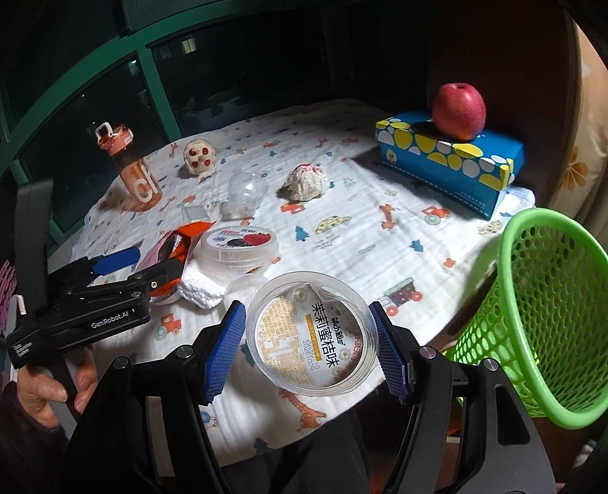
Need depth of pixel 179,125 from the camera.
23.2 in.
Which one is farther, camera-wise: pixel 211,269 or pixel 288,256?
Pixel 288,256.
Depth of pixel 154,200 from the viewer?
18.1 in.
please estimate depth for pixel 125,307
4.4 in.
I need to know: is pixel 194,325 over 5 in from the camera?
Yes.
What distance separates pixel 351,253 from the camera?
10.6 in.
How far do you reckon pixel 211,269 is from pixel 194,325?
2.9 in.
